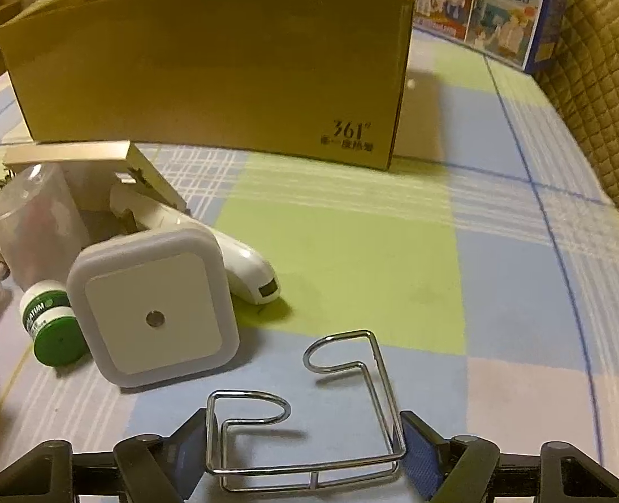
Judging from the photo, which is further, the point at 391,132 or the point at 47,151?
the point at 391,132

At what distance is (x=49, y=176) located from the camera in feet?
0.57

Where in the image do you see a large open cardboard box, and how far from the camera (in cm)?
(217, 50), 25.3 cm

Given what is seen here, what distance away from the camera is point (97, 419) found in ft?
0.53

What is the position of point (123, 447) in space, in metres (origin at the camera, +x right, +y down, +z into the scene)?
(-0.044, 0.044, 0.084)

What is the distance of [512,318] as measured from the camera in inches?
8.24

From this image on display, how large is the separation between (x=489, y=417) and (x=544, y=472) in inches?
4.36

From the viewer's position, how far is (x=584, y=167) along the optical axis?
1.103 ft

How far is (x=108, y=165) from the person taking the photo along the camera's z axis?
0.19m

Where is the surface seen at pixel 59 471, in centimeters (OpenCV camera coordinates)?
(-5.0, 4.2, 6.5)

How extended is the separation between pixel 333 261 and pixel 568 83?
23.68 inches

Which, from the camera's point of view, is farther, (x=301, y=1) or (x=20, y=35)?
(x=20, y=35)

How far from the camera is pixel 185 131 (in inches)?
12.17

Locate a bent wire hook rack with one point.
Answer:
[314, 467]

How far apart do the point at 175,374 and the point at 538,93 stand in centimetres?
51.3

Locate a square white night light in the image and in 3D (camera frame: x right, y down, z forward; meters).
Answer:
(154, 304), at (-0.061, 0.020, 0.159)

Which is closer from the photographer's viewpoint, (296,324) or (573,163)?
(296,324)

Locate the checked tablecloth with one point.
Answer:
(420, 265)

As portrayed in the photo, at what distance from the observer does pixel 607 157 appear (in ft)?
2.06

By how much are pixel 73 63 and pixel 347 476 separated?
335 mm

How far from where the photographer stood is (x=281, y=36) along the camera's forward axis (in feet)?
0.78
